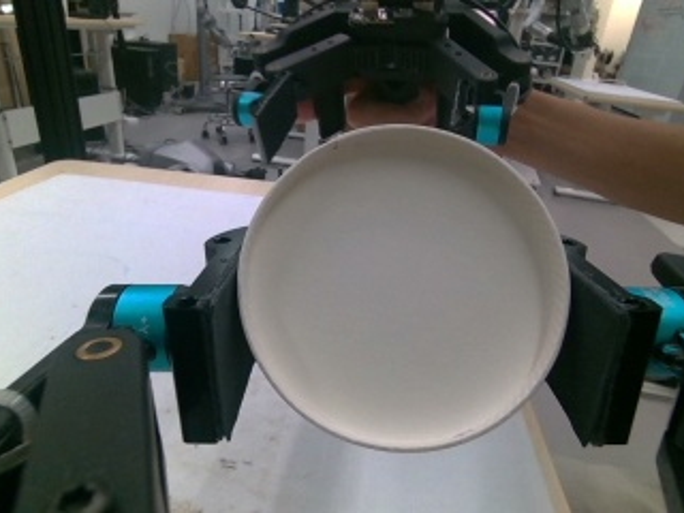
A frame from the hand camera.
- whether point (210,90) is farther from the viewer than the cup at (402,285)
(yes/no)
= Yes.
- whether point (118,50) is farther from the viewer than point (503,206)
(yes/no)
= Yes.
- whether point (398,313) is farther from the viewer than point (447,52)
(yes/no)
= No.
- whether point (509,208) is farther from the viewer than point (204,105)
(yes/no)
= No.
- So how far is the cup at (402,285) from point (509,208) (inches)? Leave out the unit.
= 1.0
- I'm wondering how far point (447,52) is from point (503,206). (in inches) Leave out the unit.
= 6.1
- Say how far point (118,50) is from point (398,313). (in inches) Leave out the unit.
= 156.0
